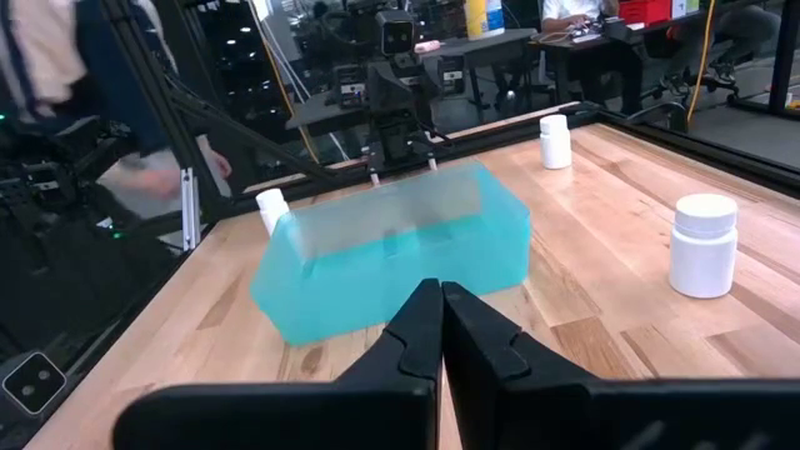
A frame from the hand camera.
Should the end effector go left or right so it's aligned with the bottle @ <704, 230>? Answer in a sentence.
Measured against the claw, the bottle @ <704, 230> lies right.
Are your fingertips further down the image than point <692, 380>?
No.
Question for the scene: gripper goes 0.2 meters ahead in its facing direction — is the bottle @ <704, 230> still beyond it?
no
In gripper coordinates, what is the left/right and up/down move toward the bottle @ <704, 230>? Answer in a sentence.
The sideways and vertical offset from the gripper's axis to the bottle @ <704, 230> is 0.193 meters right and 0.045 meters down.
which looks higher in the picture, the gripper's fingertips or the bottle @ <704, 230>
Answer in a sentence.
The bottle @ <704, 230> is higher in the picture.
